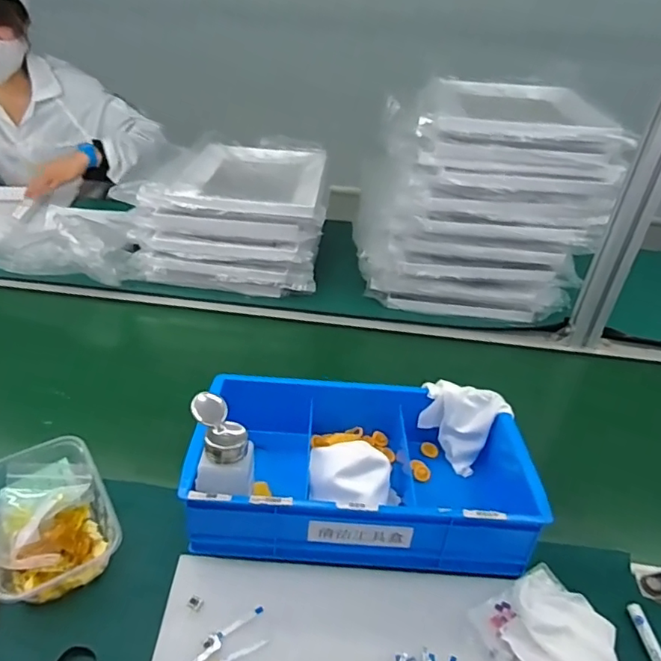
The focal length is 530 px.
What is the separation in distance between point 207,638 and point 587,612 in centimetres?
34.8

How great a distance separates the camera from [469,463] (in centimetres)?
65.8

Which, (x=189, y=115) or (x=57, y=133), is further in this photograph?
(x=189, y=115)

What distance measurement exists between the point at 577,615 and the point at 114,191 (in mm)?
908

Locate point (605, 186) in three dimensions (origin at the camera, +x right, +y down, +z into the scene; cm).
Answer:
(42.0, -22.0, 84.5)

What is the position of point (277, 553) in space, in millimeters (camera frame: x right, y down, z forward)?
(-55, 224, 528)

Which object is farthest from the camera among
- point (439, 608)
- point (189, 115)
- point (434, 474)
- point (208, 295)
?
point (189, 115)

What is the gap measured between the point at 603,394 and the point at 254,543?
1004mm

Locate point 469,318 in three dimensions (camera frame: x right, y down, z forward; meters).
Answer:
(0.246, -0.020, 0.966)

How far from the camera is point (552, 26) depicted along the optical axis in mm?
1276

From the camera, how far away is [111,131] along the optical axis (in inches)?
52.27

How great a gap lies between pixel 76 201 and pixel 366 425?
1.057 m

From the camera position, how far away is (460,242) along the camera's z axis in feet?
2.906

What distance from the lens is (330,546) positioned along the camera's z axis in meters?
0.523

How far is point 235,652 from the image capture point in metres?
0.460

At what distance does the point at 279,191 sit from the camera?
3.573ft

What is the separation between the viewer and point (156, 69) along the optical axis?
1.606 m

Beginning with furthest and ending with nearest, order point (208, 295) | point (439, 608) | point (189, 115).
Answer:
point (189, 115) > point (208, 295) > point (439, 608)

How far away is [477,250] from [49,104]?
109.4 centimetres

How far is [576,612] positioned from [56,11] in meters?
1.810

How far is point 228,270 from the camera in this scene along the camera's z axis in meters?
0.926
